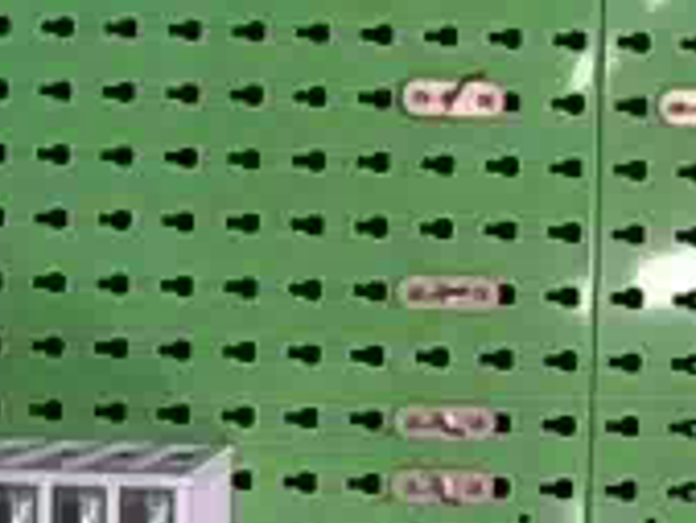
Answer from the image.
Compute the depth of point [430, 175] in camera coordinates. Use centimeters. 69.4 cm
What distance is point [553, 319] from the camera at (centimeters)? 68.3 cm
If I'm looking through this camera, how far away is point [537, 323] (centimeters)? 68.4 cm
What's the distance from my viewpoint to point [162, 422] (centimeters)? 69.3 cm
